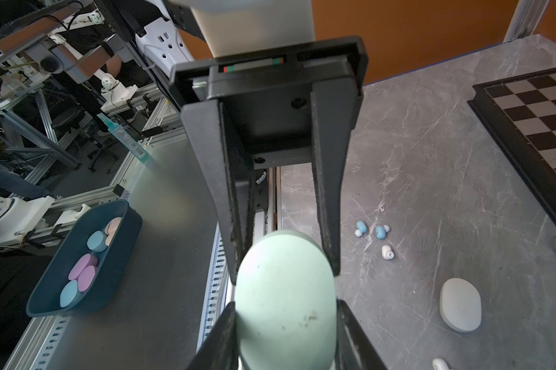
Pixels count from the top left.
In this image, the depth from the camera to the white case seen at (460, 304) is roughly 11 in.
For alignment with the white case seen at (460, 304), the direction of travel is right.
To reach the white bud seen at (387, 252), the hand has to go right.
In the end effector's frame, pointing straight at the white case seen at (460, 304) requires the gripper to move down.
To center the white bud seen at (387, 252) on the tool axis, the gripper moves 6 in to the right and 6 in down.
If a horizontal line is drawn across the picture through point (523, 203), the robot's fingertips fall below it.
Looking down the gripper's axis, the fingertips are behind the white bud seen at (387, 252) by 8 in.
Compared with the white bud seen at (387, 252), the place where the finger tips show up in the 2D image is lower.
